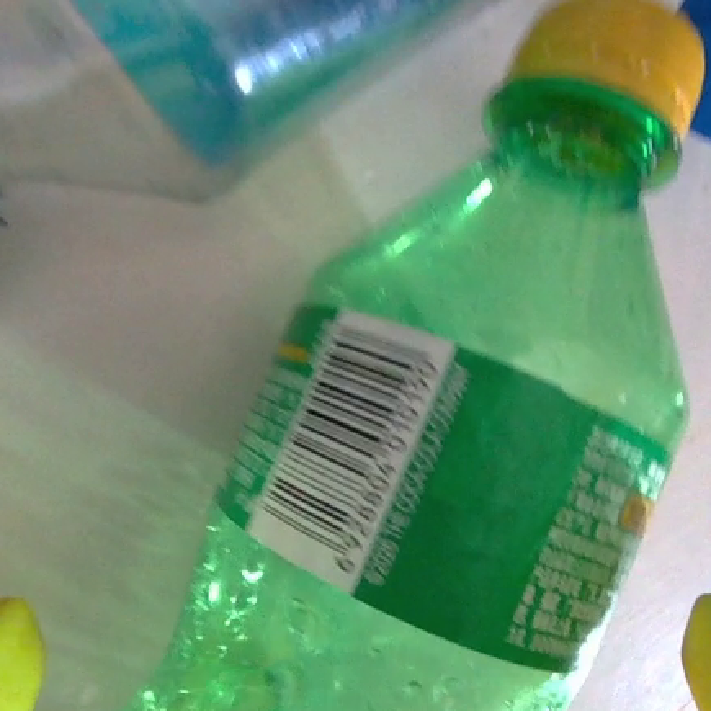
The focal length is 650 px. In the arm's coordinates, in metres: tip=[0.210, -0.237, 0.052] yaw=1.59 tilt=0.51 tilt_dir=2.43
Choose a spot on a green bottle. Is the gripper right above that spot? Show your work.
Green bottle: at (481, 489)
Spot straight below the gripper: (296, 554)
Gap right in the picture ≈ 0.008 m
Gap up in the picture ≈ 0.024 m
Picture right, in the arm's axes = (cos(yaw), sin(yaw)) = (cos(1.59), sin(1.59)) = (-0.019, 1.000)
Picture up, in the arm's axes = (-sin(yaw), cos(yaw)) = (-1.000, -0.019)
Move = gap right * picture right + gap up * picture up = 0.008 * (-0.019, 1.000) + 0.024 * (-1.000, -0.019) = (-0.024, 0.008) m
Goal = tip + move = (0.210, -0.237) + (-0.024, 0.008) = (0.186, -0.229) m
Distance to move = sqrt((-0.024)^2 + 0.008^2) = 0.025 m
Lined up (within 0.02 m)? 0.025 >= 0.02, so no
